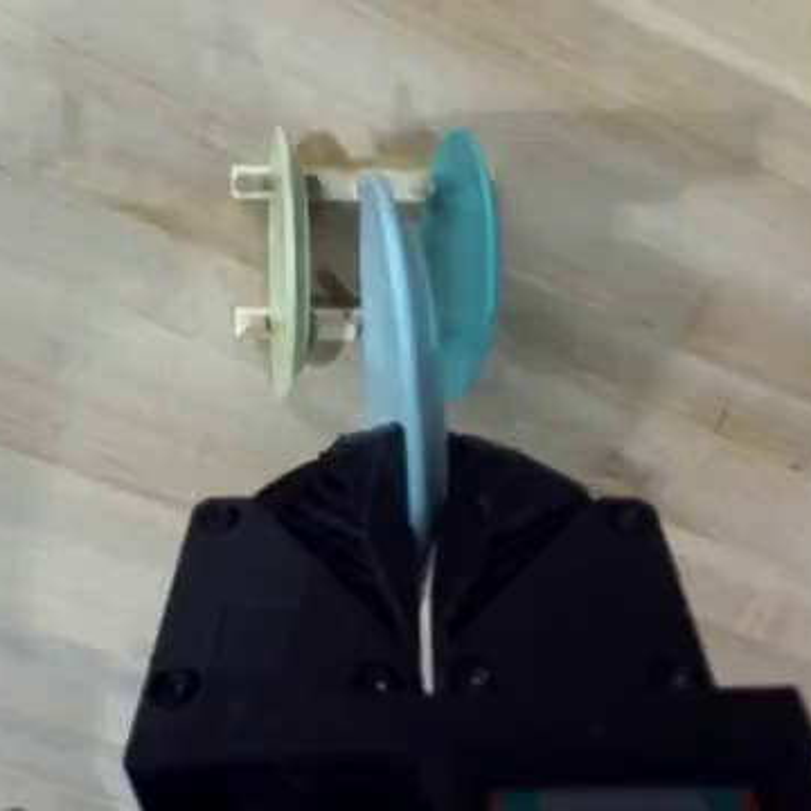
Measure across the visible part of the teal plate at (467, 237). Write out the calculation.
True span ≈ 10.7 cm
Opposite edges: (450, 132), (474, 383)
Apparent span = √((474 − 450)² + (383 − 132)²) = 252 px
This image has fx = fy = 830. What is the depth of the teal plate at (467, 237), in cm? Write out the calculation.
Distance from the camera = focal length × true span ÷ apparent span = 830 × 10.7 ÷ 252 = 35.2 cm
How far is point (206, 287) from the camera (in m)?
0.415
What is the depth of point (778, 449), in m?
0.456
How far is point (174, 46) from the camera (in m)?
0.388
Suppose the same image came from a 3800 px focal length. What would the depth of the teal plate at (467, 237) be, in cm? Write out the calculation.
Distance from the camera = focal length × true span ÷ apparent span = 3800 × 10.7 ÷ 252 = 161.3 cm
